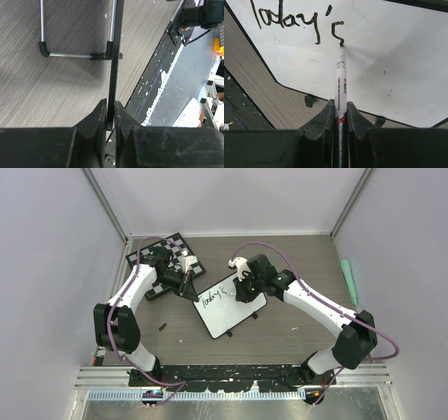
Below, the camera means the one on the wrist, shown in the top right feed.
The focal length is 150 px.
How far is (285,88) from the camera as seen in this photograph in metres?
0.340

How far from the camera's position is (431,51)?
13.6 centimetres

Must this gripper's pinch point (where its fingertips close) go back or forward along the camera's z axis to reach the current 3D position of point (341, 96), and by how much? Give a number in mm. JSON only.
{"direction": "back", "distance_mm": 26}

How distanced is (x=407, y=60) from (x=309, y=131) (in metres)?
0.129

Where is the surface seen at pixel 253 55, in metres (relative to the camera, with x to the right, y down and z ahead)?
(-0.186, -0.064, 0.350)

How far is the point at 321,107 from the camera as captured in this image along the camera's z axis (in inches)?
12.84

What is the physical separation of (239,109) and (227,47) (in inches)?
5.84

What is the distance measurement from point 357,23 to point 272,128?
1.051ft

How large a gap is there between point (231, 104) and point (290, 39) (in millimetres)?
293

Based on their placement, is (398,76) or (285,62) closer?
(398,76)

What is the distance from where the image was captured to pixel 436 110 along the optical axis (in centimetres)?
20.3

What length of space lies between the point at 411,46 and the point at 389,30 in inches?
1.04

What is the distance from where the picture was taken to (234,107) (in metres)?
0.377

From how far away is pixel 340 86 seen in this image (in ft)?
0.421

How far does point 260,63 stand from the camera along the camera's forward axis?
0.349m

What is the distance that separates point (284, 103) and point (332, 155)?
0.273m

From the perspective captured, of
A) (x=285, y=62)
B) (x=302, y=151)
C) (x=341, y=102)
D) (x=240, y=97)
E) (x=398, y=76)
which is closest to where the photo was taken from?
(x=302, y=151)

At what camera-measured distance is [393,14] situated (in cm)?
12.5

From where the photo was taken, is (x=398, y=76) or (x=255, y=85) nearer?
(x=398, y=76)

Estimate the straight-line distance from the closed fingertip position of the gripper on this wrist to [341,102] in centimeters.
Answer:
3.0

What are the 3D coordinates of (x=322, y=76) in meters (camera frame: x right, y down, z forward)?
(-0.021, -0.012, 0.239)

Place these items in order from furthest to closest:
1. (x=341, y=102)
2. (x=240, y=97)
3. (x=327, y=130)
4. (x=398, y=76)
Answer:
(x=240, y=97)
(x=398, y=76)
(x=341, y=102)
(x=327, y=130)

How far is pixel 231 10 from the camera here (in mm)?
178

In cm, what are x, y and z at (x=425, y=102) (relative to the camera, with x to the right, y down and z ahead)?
(12.1, 2.5, 19.7)

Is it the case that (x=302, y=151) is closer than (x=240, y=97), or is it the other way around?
(x=302, y=151)

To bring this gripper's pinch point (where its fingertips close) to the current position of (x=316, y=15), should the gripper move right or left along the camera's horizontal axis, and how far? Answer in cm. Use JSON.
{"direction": "left", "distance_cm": 2.4}

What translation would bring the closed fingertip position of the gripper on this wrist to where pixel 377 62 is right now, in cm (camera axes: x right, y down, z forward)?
(4.4, -4.6, 2.6)
